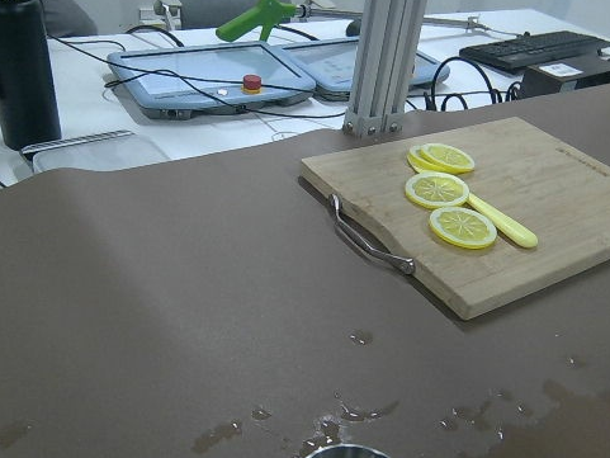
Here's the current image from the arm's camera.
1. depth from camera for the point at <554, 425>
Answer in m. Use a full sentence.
Relative to the camera, the point at <554, 425> sits at a depth of 0.367 m.
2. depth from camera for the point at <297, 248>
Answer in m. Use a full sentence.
Relative to the camera, the point at <297, 248> sits at a depth of 0.494 m.
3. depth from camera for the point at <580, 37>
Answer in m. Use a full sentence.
Relative to the camera, the point at <580, 37> sits at a depth of 1.472 m.
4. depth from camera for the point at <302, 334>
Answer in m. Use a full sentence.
Relative to the camera, the point at <302, 334> sits at a depth of 0.410 m.
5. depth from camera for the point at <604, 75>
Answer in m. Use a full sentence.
Relative to the camera, the point at <604, 75> sits at a depth of 1.142 m.
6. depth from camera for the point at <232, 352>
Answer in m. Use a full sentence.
Relative to the camera, the point at <232, 352> sits at a depth of 0.390 m.
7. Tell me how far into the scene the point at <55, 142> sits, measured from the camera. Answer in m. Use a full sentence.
From the look of it, the point at <55, 142> is 0.763 m from the camera.
